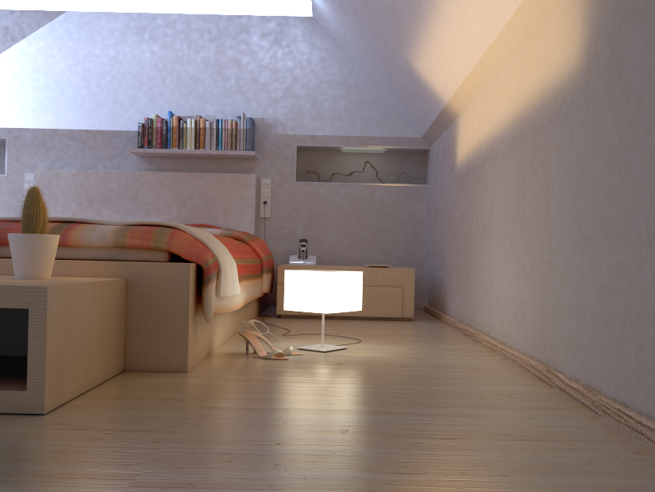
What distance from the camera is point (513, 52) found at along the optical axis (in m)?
2.88

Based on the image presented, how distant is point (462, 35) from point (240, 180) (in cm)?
245

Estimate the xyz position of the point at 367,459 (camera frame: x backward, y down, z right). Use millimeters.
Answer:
(-1365, 414, 79)

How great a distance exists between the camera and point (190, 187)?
207 inches

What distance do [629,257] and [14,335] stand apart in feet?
5.94

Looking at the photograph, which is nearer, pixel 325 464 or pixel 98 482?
pixel 98 482

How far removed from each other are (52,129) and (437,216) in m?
2.97

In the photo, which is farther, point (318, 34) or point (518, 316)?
point (318, 34)

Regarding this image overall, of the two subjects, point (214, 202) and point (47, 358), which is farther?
point (214, 202)

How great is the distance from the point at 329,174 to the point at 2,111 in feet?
8.32

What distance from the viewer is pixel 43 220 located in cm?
208

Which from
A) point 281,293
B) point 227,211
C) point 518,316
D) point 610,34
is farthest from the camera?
point 227,211

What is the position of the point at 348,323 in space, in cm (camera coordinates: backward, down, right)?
(-412, 46, 13)

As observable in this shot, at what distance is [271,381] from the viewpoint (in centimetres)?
218

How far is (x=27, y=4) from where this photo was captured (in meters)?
5.38

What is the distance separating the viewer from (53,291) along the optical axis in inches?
67.2

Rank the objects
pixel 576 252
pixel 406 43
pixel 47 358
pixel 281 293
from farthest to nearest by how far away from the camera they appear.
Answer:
pixel 281 293, pixel 406 43, pixel 576 252, pixel 47 358

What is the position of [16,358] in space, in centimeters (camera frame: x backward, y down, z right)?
(-217, 35, -96)

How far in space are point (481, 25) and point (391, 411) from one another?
183 centimetres

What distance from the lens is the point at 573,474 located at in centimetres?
130

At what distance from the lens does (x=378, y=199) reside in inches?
210

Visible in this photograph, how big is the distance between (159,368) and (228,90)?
3448 millimetres

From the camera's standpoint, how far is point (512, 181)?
9.35 ft
